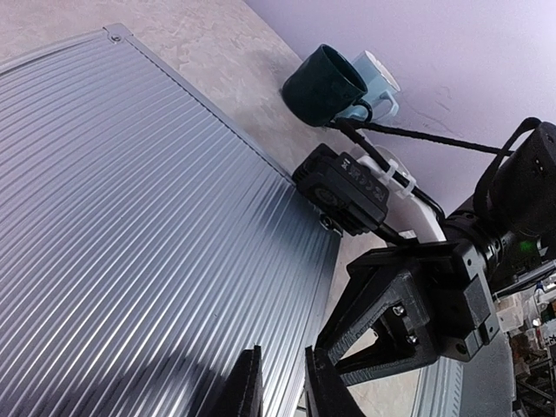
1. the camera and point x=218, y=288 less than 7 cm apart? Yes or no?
No
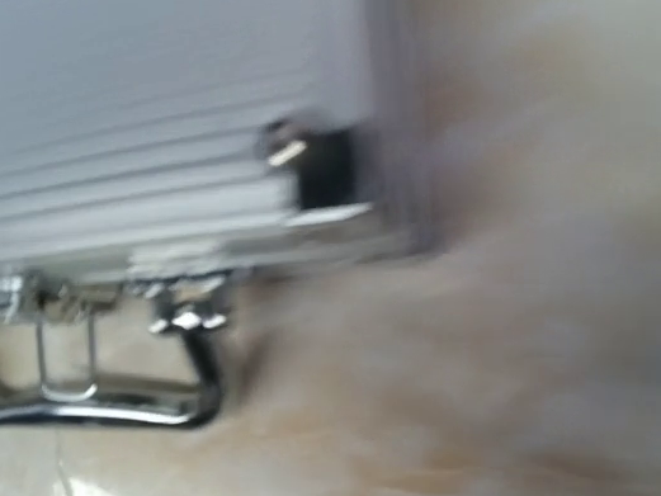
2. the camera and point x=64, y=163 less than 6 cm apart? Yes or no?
No
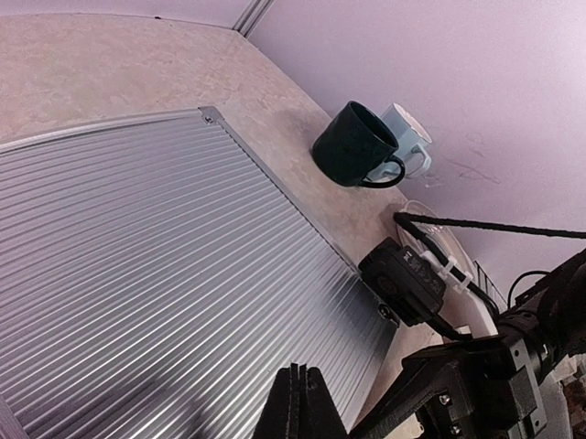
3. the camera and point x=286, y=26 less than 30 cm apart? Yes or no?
No
